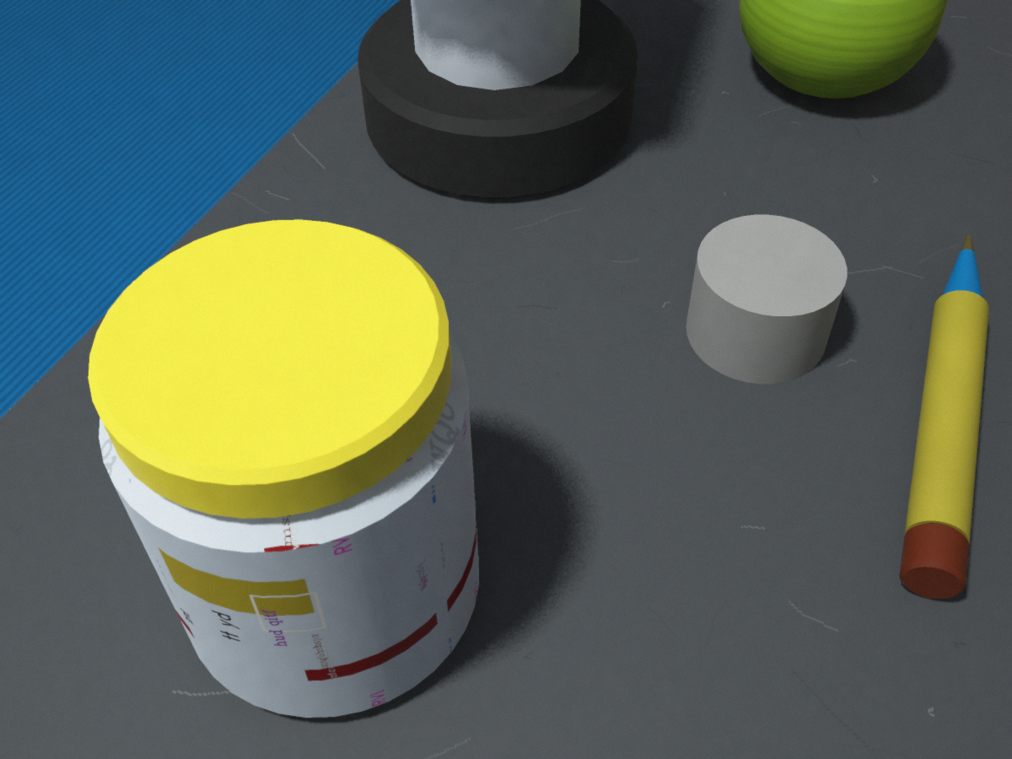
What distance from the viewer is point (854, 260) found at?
38.0 centimetres

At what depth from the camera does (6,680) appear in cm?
28.2

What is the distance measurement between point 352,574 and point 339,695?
0.170 ft

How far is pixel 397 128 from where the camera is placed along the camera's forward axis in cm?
39.3

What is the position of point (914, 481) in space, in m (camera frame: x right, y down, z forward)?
(0.115, 0.029, 0.306)

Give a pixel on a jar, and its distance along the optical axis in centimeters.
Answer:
(296,460), 20.0 centimeters

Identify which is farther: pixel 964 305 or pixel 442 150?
pixel 442 150

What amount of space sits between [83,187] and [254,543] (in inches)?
71.09

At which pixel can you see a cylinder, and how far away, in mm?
(764,298), 326 mm

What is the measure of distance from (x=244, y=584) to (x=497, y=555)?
0.098 m

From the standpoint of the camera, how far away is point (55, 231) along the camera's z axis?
1778 mm

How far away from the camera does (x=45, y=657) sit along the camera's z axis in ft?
0.939

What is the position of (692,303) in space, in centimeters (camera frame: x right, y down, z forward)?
(5.9, -2.4, 34.6)

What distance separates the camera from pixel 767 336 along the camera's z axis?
32.8 cm

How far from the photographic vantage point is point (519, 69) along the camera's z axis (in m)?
0.385

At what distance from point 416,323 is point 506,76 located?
19.1 cm

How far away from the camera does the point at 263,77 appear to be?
2055mm

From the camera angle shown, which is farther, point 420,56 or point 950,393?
point 420,56

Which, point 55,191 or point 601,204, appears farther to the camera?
point 55,191
